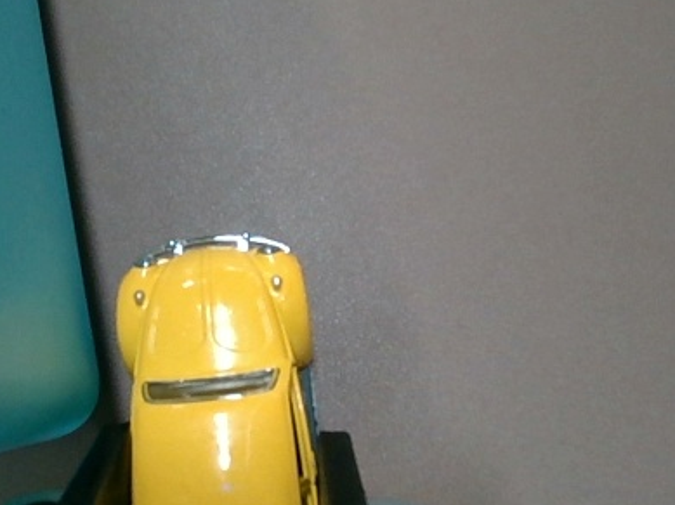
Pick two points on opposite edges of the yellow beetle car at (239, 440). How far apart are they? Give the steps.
Real size ≈ 3.9 cm
Endpoints: (133, 446), (315, 436)
Size in the image = √((315 − 133)² + (446 − 436)²) = 182 px
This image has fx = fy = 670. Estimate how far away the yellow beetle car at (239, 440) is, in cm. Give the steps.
Depth = focal length × real size / size in the image = 670 × 3.9 / 182 = 14.4 cm
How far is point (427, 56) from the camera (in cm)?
20.2
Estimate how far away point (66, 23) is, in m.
0.21
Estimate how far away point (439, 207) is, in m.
0.19
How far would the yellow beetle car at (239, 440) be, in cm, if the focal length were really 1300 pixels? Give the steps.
Depth = focal length × real size / size in the image = 1300 × 3.9 / 182 = 27.9 cm
